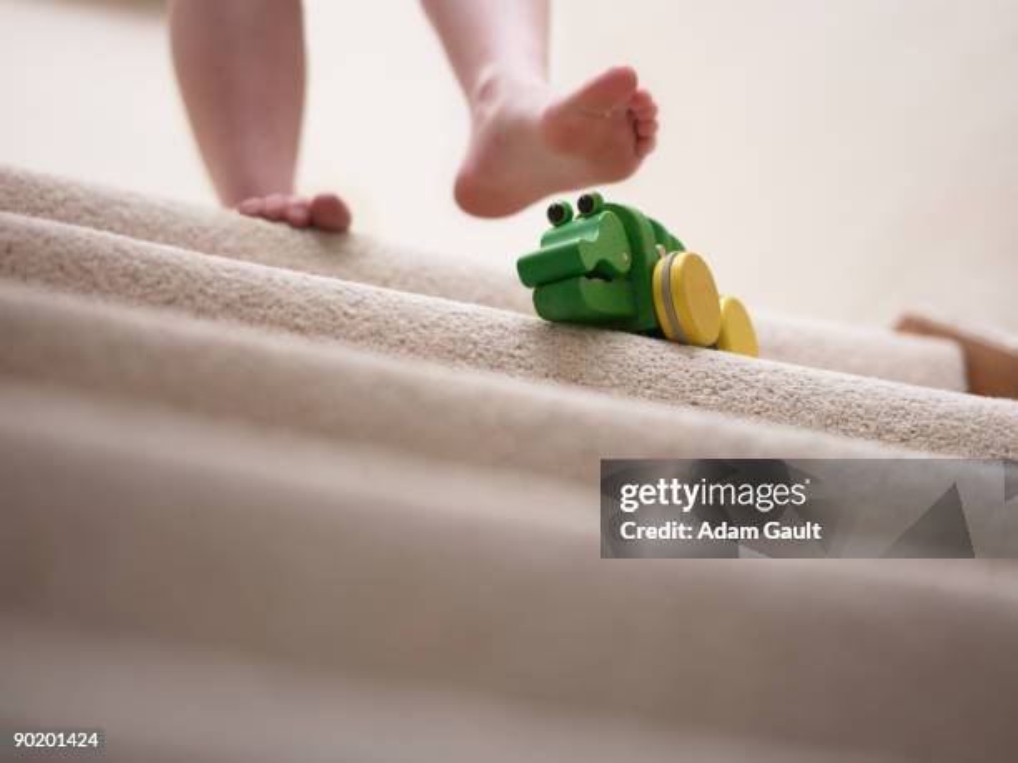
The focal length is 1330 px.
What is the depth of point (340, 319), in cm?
77.8
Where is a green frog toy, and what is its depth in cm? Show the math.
Location: (629, 278)
Endpoints: (541, 240), (756, 334)
Size in the image = sqrt((756 - 541)^2 + (334 - 240)^2) = 235 px
True size: about 15.0 cm
Depth = focal length * true size / size in the image = 1330 * 15.0 / 235 = 84.9 cm
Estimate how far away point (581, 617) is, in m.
0.80
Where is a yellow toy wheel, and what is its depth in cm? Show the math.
Location: (686, 300)
Endpoints: (674, 251), (699, 346)
Size in the image = sqrt((699 - 674)^2 + (346 - 251)^2) = 98 px
True size: about 6.3 cm
Depth = focal length * true size / size in the image = 1330 * 6.3 / 98 = 85.5 cm
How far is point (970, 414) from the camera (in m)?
0.83
